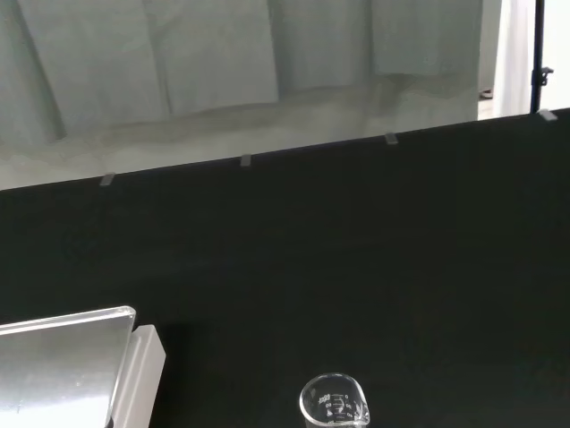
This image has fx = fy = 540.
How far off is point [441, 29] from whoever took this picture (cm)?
121.0cm

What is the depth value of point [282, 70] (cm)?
122.2cm

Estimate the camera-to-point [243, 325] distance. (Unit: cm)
64.5cm

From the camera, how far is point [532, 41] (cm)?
120.9cm

